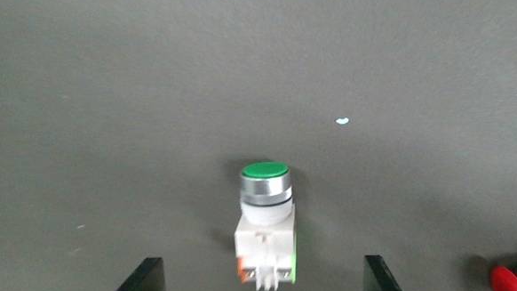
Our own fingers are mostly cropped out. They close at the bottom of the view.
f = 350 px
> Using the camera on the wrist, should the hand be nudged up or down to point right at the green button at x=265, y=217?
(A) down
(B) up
B
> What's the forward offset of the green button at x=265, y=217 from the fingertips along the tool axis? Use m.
0.017 m
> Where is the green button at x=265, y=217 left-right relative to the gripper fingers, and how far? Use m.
0.001 m to the left
